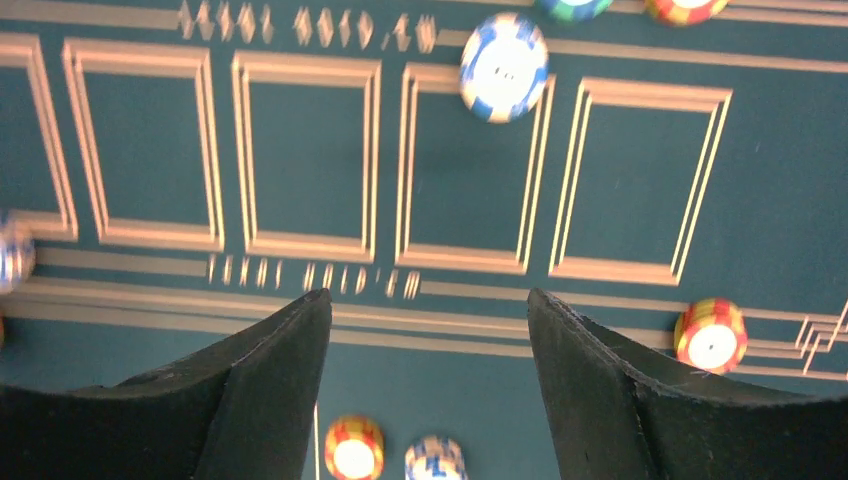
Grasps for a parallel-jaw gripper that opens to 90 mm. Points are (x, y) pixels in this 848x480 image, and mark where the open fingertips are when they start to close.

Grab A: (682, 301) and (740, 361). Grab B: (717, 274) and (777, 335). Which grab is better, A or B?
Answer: A

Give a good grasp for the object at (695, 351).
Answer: [[644, 313], [766, 353]]

